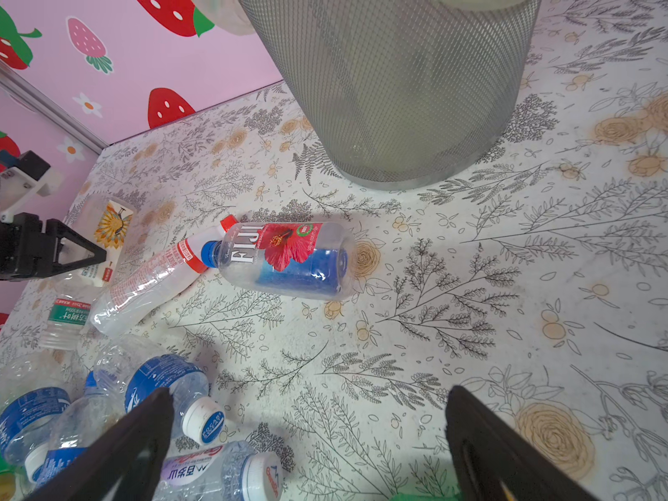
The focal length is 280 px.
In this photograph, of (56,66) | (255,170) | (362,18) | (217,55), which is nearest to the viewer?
(362,18)

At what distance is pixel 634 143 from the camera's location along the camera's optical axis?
0.254 m

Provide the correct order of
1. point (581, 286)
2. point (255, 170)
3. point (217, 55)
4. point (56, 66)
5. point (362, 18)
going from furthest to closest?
point (56, 66)
point (217, 55)
point (255, 170)
point (581, 286)
point (362, 18)

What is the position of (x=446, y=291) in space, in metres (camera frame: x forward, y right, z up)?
(0.254, 0.096, -0.033)

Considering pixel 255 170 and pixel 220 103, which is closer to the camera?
pixel 255 170

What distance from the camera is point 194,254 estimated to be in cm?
33.5

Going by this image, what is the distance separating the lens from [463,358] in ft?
0.753

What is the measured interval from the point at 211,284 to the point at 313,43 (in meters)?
0.285

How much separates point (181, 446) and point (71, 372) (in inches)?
10.39

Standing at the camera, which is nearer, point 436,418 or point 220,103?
point 436,418

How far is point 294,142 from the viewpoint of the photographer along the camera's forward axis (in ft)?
1.365

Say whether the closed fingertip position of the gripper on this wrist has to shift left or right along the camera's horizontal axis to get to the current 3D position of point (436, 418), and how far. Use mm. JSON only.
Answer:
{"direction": "right", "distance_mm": 83}

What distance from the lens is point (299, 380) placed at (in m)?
0.264

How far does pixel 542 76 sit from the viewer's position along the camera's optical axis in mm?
313

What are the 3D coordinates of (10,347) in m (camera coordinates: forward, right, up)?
(0.468, -0.600, -0.167)

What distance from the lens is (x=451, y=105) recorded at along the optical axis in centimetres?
22.6

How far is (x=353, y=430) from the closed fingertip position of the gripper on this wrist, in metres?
0.164

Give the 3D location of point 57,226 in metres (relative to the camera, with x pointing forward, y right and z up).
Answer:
(0.303, -0.329, 0.027)

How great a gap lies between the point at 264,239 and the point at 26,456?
1.176 feet

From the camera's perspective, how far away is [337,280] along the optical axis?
0.243 meters

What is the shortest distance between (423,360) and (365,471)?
90 mm

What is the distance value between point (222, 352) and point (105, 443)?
0.259 metres

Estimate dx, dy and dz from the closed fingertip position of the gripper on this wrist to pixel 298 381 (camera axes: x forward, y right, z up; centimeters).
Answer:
(16.9, -2.6, -6.6)

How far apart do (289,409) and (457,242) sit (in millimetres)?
210

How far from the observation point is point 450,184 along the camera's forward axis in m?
0.297

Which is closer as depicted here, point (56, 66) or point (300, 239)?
point (300, 239)

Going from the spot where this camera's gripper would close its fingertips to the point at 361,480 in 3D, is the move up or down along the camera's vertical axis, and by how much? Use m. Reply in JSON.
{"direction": "down", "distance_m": 0.113}
